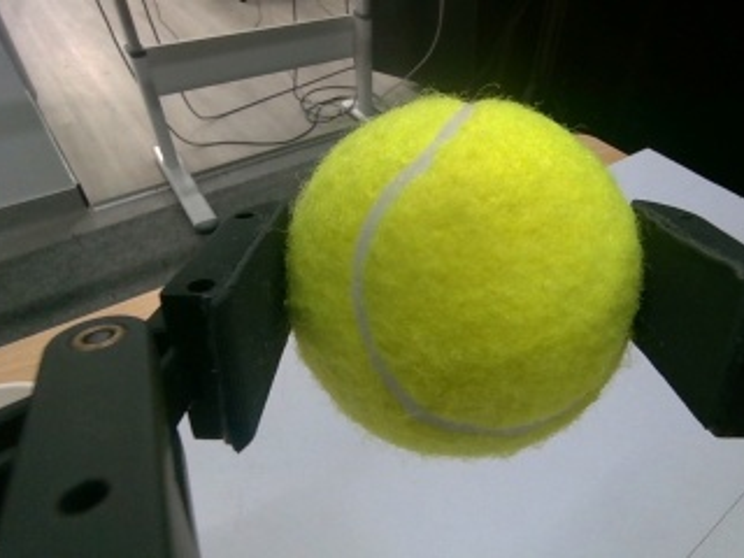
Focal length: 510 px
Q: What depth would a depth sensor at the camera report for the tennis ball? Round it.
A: About 3 in
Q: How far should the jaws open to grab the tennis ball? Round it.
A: About 3 in
